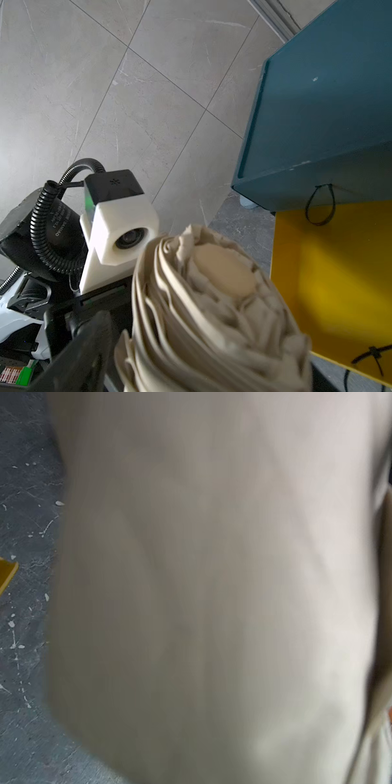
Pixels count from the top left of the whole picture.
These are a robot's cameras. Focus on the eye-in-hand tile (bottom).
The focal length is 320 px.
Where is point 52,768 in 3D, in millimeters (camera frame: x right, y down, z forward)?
(-114, 141, 327)

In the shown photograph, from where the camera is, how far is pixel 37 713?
1.086 ft

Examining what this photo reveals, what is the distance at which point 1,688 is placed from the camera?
31.9 cm

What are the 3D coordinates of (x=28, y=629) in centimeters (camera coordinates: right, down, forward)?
(-14.6, 3.3, 34.4)

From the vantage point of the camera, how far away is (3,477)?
1.198 ft

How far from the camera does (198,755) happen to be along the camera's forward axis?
0.177 ft

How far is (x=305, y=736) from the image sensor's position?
52mm

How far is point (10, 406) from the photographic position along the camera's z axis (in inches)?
15.41

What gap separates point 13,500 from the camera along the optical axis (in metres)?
0.366

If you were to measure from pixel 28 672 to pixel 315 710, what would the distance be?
1.078 ft

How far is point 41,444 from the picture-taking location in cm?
40.2

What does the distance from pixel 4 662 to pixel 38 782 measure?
96 mm

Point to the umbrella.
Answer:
[211, 551]

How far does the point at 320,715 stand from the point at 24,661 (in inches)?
12.97
